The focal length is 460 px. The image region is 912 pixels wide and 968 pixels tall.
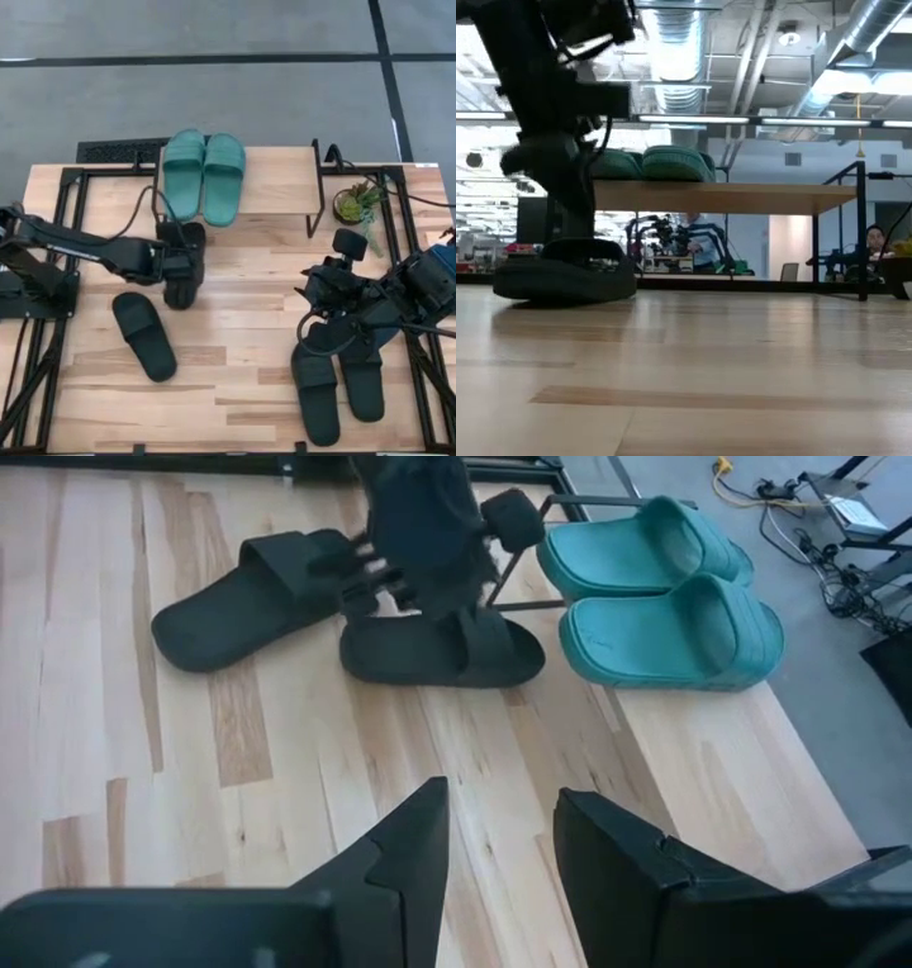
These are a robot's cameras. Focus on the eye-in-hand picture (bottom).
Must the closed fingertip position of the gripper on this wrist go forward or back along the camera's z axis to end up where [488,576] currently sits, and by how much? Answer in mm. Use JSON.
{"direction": "forward", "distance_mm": 235}

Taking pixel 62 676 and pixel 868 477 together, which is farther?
pixel 868 477

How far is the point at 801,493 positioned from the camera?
2726 millimetres

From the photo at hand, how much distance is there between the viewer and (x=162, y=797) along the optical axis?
0.41 m

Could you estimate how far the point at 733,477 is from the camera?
8.689 feet

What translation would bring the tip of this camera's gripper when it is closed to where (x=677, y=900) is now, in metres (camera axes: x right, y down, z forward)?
(0.016, 0.004, -0.053)

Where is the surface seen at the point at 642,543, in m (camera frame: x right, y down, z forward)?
(0.193, -0.178, 0.480)

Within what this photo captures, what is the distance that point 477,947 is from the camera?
431mm

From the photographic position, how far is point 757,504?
260.9cm

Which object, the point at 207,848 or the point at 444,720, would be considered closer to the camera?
the point at 207,848

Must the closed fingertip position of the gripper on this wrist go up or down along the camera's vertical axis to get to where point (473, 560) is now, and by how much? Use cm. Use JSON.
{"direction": "up", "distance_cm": 12.5}

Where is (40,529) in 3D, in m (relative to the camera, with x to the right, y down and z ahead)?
(-0.434, -0.193, 0.479)

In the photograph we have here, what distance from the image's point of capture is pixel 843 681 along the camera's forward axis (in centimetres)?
215.7

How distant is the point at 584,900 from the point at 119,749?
0.46 metres

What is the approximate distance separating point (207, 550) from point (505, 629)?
1.169 feet

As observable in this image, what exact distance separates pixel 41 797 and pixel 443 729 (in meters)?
0.36

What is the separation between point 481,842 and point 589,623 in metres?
0.24

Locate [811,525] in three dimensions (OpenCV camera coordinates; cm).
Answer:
(204.5, -108.8, 265.6)

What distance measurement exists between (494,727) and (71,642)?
0.43 metres

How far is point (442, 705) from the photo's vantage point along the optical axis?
0.53 m

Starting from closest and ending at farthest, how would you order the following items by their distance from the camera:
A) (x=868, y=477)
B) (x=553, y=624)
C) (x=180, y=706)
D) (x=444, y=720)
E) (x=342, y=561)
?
(x=342, y=561)
(x=180, y=706)
(x=444, y=720)
(x=553, y=624)
(x=868, y=477)

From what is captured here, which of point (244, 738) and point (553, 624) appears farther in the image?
point (553, 624)

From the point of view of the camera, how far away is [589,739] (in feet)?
1.87

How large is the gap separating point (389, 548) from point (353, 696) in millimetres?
238

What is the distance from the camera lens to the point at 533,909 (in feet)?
1.52

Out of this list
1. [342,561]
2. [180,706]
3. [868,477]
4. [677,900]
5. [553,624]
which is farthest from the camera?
[868,477]

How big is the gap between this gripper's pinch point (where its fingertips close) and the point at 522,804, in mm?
410
